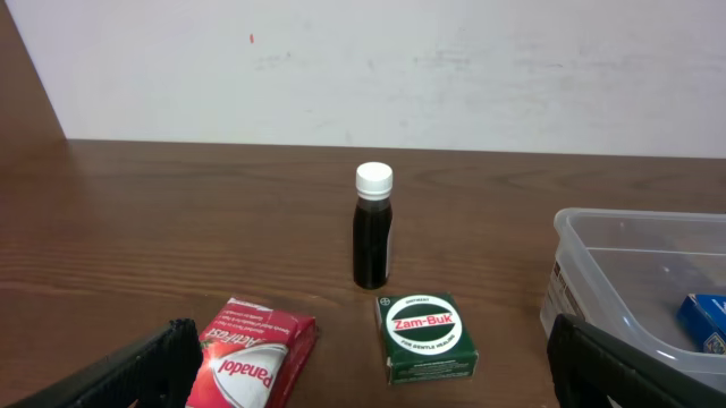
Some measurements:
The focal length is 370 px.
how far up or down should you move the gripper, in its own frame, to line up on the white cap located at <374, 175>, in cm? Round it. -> Down 3 cm.
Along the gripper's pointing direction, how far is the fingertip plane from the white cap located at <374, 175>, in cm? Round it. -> ~20 cm.
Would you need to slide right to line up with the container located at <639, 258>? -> Yes.
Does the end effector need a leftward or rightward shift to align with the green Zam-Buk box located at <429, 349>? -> Right.
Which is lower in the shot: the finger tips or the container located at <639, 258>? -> The finger tips.
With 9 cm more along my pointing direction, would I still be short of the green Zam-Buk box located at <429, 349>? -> Yes.
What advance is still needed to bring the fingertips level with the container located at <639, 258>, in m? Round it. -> ~0.17 m.
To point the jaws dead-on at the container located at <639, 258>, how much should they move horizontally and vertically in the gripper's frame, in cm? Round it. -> Right 21 cm, then down 9 cm.
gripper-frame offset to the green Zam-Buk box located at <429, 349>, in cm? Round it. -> Right 5 cm, then down 13 cm, then forward 12 cm.
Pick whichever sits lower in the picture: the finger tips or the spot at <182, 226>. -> The finger tips.
